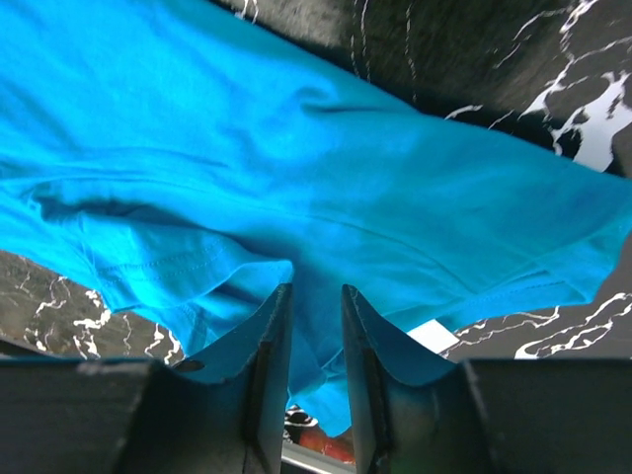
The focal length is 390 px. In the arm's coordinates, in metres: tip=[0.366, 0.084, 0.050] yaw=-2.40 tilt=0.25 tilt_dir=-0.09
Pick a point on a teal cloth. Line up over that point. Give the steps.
Teal cloth: at (194, 165)
Spot straight below the gripper: (327, 242)
Offset right in the image ≈ -0.056 m
Offset up in the image ≈ 0.032 m
Image right, in the arm's axes = (cos(yaw), sin(yaw)) = (cos(-2.40), sin(-2.40)) = (-0.737, -0.675)
Image up, in the arm's axes = (-sin(yaw), cos(yaw)) = (0.675, -0.737)
Move = offset right · image right + offset up · image up = -0.056 · (-0.737, -0.675) + 0.032 · (0.675, -0.737) = (0.063, 0.014) m
Goal = tip + move = (0.366, 0.084) + (0.063, 0.014) = (0.429, 0.098) m
Length of the move = √(0.063² + 0.014²) = 0.065 m
Lined up before moving (within 0.02 m)? 0.065 ≥ 0.02, so no
